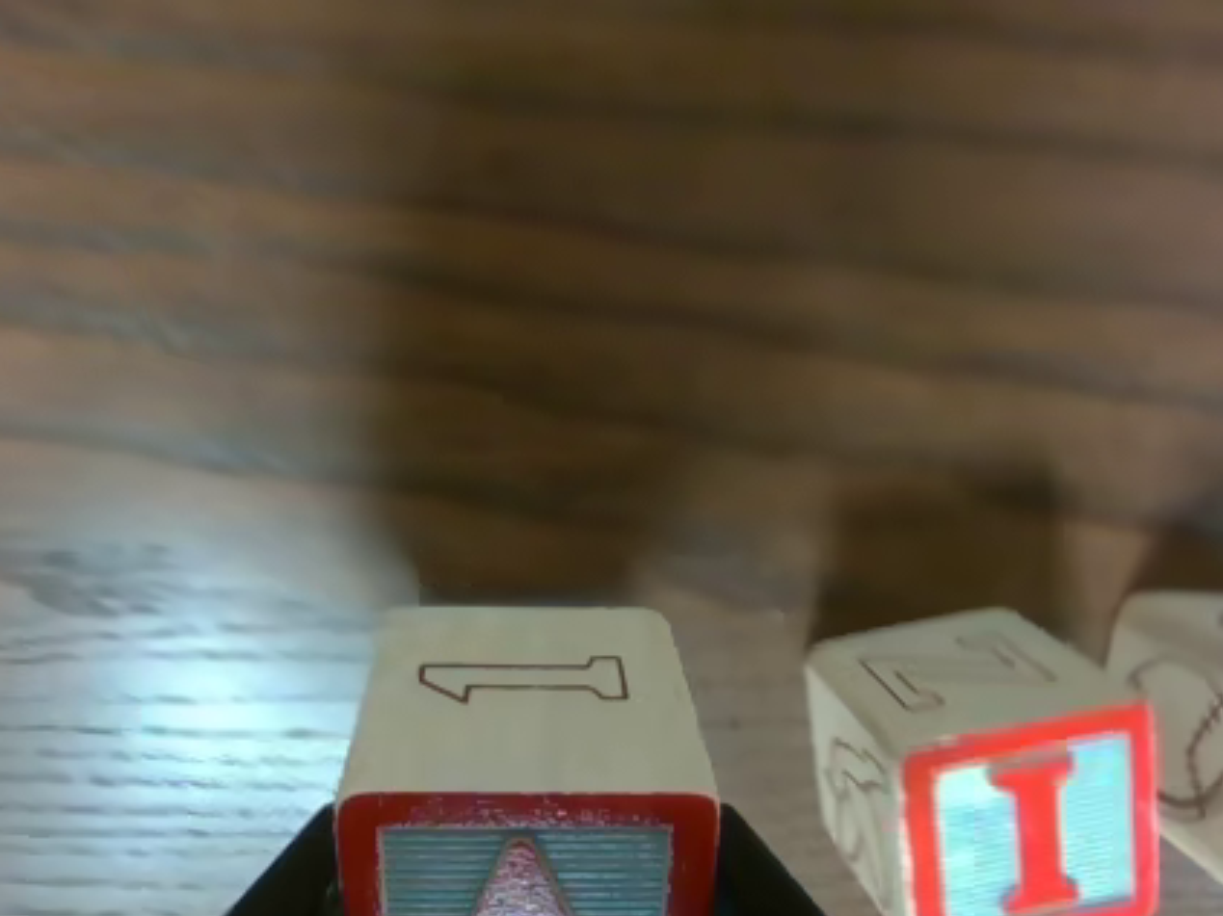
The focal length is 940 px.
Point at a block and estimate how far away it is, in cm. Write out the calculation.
Location: (527, 793)
Edges: (336, 823), (715, 823)
Apparent size = 715 - 336 = 379 px
True size ≈ 2.9 cm
Distance = focal length · true size / apparent size = 940 · 2.9 / 379 = 7.2 cm
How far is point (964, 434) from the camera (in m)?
0.125
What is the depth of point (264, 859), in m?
0.135
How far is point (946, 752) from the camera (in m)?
0.101
